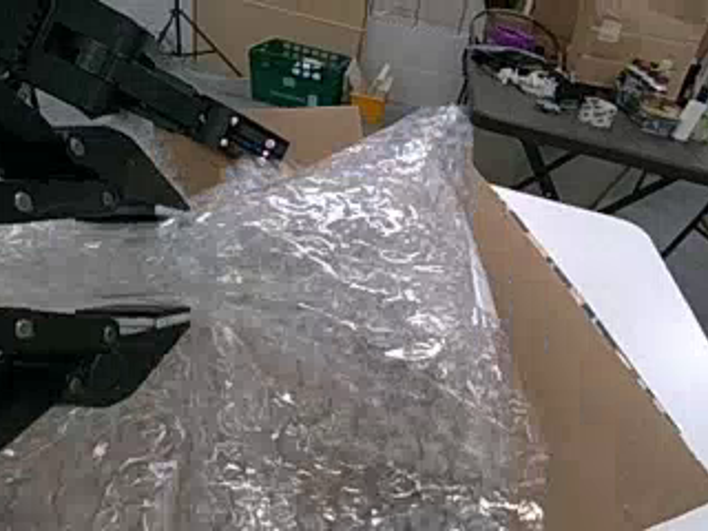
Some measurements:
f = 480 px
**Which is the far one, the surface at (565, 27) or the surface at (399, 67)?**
The surface at (399, 67).

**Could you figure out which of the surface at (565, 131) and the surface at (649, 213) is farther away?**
The surface at (649, 213).

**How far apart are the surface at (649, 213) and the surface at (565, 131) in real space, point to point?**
183 cm.

